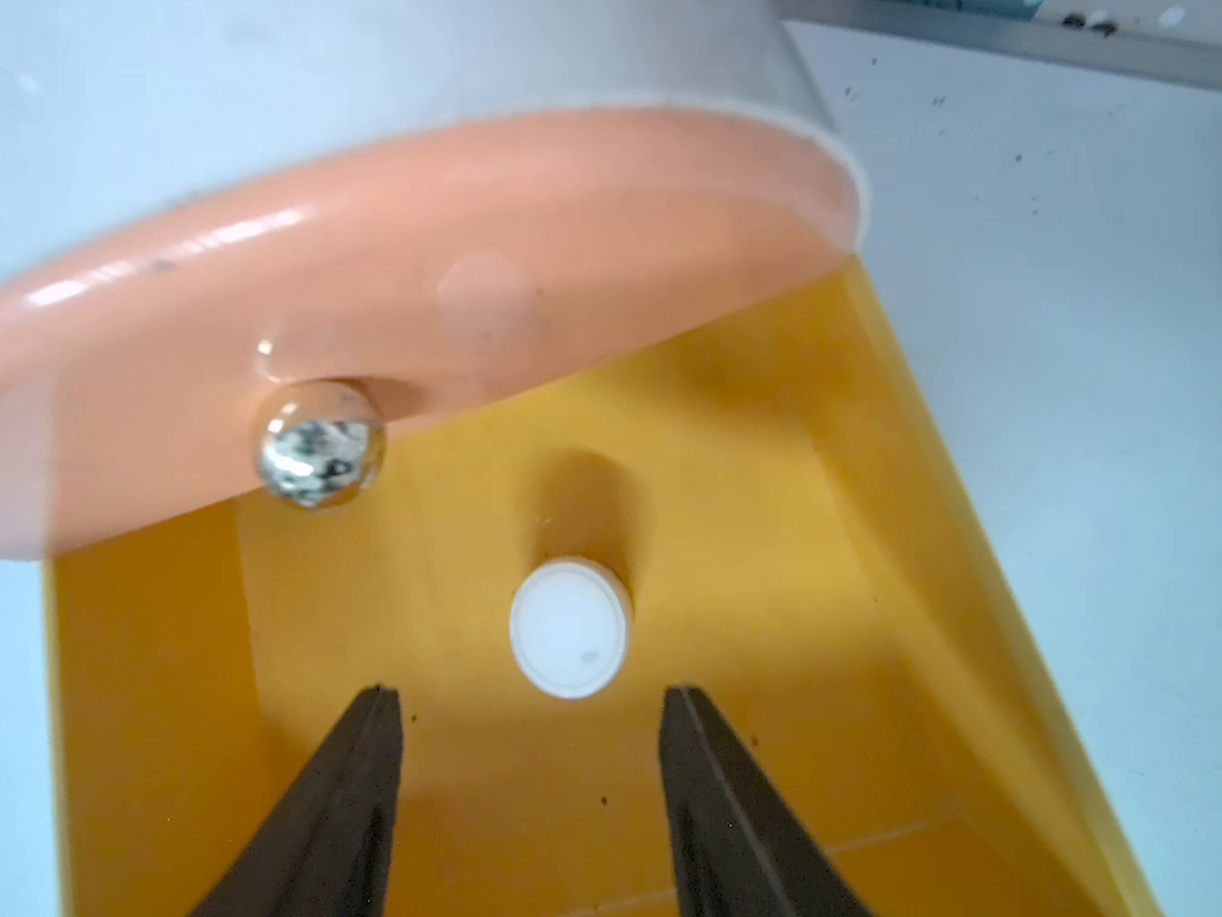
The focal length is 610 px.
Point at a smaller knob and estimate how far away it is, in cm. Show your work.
Position in the image: (319, 424)
Edges: (257, 445), (385, 445)
Span in the image = 385 - 257 = 128 px
Physical span ≈ 2.1 cm
Depth = focal length × physical span / span in the image = 610 × 2.1 / 128 = 10.0 cm
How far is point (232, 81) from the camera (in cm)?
7.2
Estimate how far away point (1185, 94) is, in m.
0.286
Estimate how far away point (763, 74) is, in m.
0.090
